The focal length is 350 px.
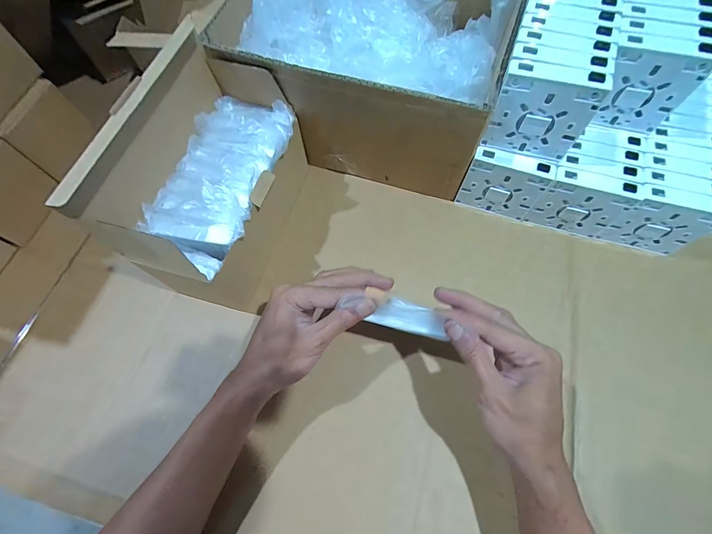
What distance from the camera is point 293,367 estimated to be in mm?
285

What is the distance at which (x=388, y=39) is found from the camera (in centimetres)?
39.6

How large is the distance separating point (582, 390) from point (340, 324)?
274 millimetres

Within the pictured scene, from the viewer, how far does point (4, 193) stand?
1.336 ft

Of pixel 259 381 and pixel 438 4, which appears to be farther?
pixel 438 4

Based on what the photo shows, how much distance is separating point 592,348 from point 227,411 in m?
0.379

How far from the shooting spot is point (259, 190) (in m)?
0.350

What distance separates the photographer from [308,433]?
350mm

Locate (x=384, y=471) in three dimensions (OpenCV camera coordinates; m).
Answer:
(0.027, 0.200, 0.339)

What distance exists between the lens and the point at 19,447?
13.50 inches

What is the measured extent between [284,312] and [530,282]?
0.294 meters

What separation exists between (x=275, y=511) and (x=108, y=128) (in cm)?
35.7

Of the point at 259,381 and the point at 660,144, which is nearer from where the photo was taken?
the point at 259,381

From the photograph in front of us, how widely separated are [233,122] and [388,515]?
42.1cm

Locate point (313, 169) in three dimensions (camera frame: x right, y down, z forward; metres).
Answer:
(-0.059, -0.135, 0.477)

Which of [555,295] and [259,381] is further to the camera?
[555,295]

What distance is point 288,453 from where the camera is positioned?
342mm

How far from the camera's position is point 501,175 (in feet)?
1.257

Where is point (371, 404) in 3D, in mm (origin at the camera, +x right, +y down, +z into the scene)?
(17, 143, 361)

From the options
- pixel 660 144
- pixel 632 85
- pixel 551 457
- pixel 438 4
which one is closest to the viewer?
pixel 551 457

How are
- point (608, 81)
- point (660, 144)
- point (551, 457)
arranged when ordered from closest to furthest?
1. point (551, 457)
2. point (608, 81)
3. point (660, 144)

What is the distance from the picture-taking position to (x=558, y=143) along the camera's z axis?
0.349 m

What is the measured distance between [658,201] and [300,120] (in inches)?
15.38
